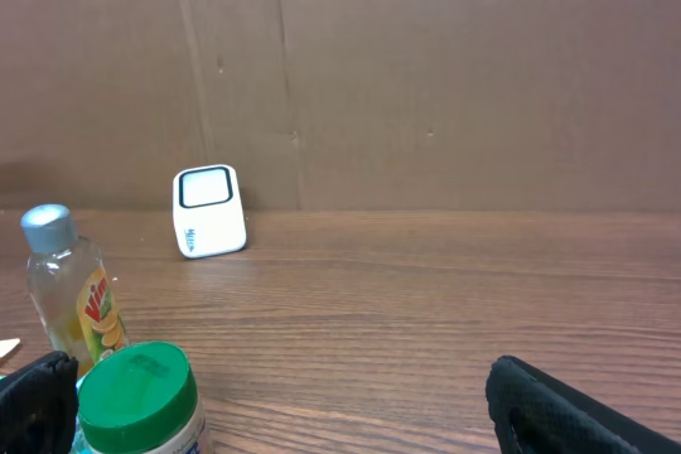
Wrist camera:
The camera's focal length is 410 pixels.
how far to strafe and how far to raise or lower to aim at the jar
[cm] Left 8.6 cm, down 11.2 cm.
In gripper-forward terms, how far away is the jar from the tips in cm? Approximately 9.5 cm.
